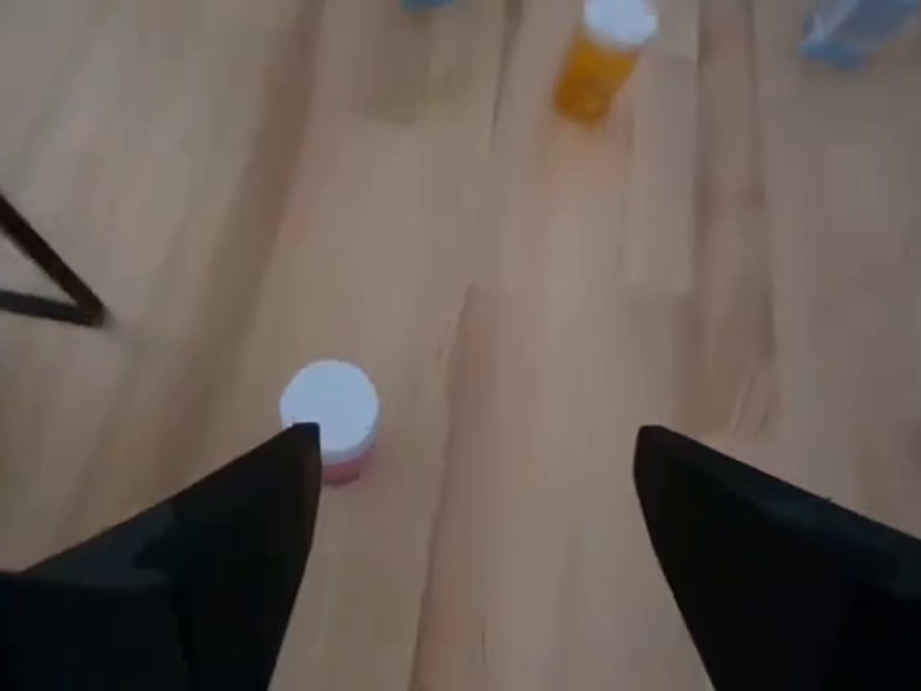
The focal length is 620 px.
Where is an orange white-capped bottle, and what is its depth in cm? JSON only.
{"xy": [603, 50], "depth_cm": 35.5}
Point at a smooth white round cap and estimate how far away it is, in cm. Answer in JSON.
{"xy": [329, 396], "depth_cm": 24.3}
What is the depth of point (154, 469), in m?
0.30
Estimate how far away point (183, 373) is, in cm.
31.8
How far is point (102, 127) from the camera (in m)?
0.36
